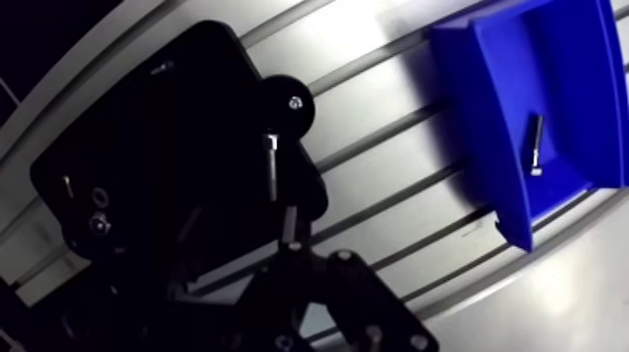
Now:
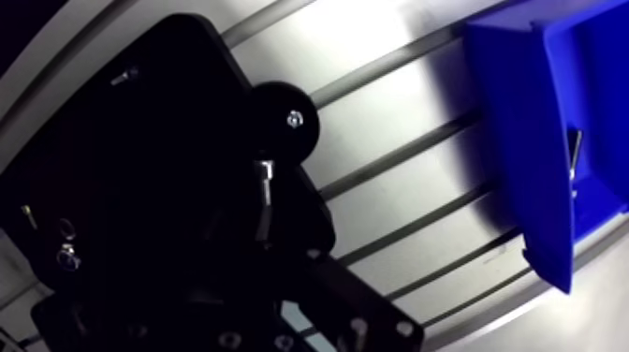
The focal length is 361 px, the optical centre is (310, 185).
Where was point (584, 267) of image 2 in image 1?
[560, 246]
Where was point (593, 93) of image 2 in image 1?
[553, 84]
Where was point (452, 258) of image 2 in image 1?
[432, 230]
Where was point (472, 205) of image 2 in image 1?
[447, 181]
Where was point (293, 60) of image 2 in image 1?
[295, 58]
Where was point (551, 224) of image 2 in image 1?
[509, 189]
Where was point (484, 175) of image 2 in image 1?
[454, 155]
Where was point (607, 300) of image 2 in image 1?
[589, 283]
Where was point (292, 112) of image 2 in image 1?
[293, 98]
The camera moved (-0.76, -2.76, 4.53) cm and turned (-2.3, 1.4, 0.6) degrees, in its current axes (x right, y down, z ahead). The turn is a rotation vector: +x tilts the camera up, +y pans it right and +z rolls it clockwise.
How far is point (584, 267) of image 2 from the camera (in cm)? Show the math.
Same point in image 1: (560, 246)
Lens distortion: too large to triangulate
Estimated depth: about 24.3 cm
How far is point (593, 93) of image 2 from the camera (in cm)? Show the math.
Same point in image 1: (553, 84)
Lens distortion: too large to triangulate
Estimated depth: about 17.7 cm
